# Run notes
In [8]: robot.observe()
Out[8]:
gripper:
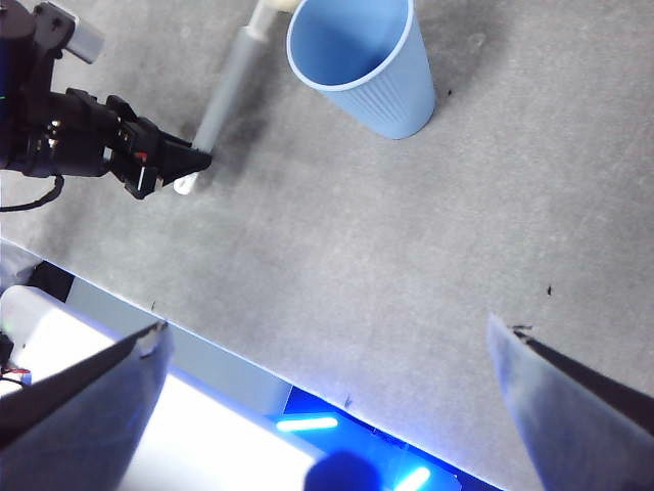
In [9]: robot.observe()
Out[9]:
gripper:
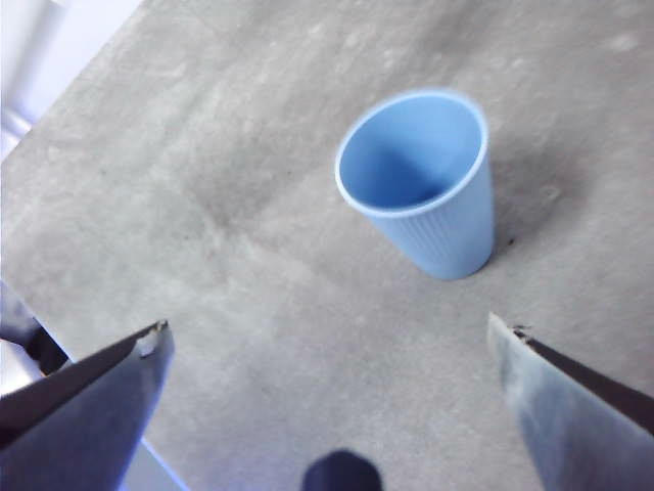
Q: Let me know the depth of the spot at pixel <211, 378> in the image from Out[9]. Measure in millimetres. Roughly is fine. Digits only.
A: 357
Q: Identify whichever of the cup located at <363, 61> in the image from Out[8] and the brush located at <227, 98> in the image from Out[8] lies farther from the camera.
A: brush
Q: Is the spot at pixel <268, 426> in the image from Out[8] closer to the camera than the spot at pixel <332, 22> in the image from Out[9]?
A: Yes.
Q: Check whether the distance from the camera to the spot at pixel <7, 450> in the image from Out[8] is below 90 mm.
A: Yes.
